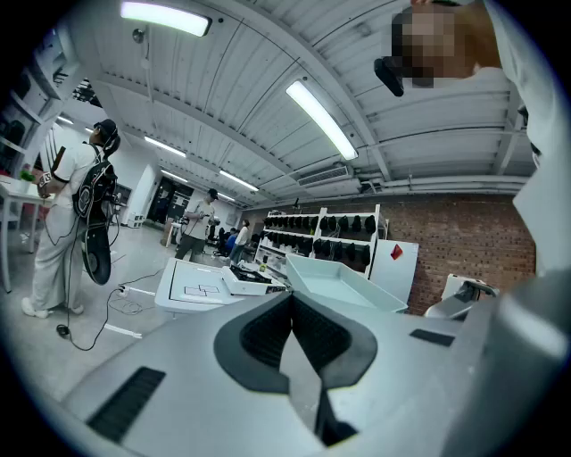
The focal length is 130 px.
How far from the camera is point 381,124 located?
4.291ft

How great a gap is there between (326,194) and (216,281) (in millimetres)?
2963

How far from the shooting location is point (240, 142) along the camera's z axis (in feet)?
7.323

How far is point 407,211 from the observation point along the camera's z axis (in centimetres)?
186.3

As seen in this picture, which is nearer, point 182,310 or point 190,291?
point 182,310

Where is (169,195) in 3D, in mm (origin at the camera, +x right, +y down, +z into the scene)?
(-4724, -1324, 4250)

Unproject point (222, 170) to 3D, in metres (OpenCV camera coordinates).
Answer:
(-1.734, -1.520, 3.205)

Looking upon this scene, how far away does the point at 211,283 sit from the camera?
0.645 m

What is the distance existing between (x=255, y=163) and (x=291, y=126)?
1.595 meters

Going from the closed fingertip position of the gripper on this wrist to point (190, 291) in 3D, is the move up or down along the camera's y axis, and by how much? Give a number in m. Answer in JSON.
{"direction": "down", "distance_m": 0.220}

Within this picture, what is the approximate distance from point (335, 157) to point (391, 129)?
0.982 metres

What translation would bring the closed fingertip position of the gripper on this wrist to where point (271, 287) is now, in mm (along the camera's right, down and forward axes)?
(-101, 282, 610)

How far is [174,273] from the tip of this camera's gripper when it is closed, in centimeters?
76.7

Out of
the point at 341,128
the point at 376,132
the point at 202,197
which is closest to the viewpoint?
the point at 341,128

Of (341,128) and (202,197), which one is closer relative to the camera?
(341,128)

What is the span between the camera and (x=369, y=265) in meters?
1.559

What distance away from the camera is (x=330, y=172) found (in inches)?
93.94

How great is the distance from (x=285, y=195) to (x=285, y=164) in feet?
5.726

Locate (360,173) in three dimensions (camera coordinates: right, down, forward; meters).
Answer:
(1.414, -1.069, 2.342)

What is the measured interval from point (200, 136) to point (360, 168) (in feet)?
11.560

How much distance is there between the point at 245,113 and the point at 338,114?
4.676 ft

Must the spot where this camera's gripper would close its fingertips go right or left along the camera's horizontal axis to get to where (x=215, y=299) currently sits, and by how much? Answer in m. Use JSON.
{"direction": "left", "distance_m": 0.326}

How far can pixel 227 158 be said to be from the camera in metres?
3.174

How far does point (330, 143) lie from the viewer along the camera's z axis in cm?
198.3

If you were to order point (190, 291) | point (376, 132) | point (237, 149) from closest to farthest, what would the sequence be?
point (190, 291)
point (376, 132)
point (237, 149)

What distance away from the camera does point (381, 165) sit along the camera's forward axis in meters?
1.759

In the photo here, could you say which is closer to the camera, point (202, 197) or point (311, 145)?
point (311, 145)
